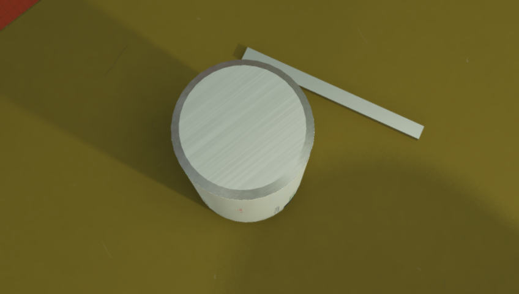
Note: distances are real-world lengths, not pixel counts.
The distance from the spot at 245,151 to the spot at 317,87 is 138 millimetres.
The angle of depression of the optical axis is 80 degrees.
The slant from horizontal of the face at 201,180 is 46 degrees.
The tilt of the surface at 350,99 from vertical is 90 degrees.
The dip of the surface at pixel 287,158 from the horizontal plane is 0 degrees.
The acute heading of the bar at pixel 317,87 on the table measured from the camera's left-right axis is 25 degrees.
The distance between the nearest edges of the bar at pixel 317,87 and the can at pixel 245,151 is 26 millimetres.
